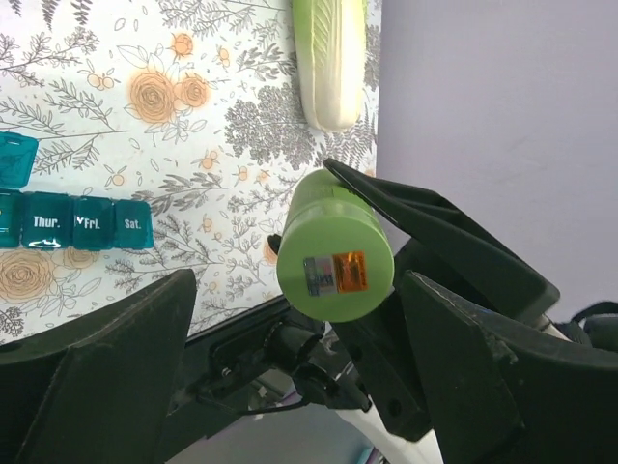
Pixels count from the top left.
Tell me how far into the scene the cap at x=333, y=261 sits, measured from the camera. Roughly 156 mm.
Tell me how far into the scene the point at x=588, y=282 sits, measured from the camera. Roughly 489 mm.
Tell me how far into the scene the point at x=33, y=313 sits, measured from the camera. Roughly 282 mm.
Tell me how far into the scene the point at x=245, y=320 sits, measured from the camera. Roughly 445 mm.
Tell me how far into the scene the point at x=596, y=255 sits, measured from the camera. Roughly 476 mm.
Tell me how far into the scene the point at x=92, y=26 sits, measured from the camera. Roughly 278 mm.
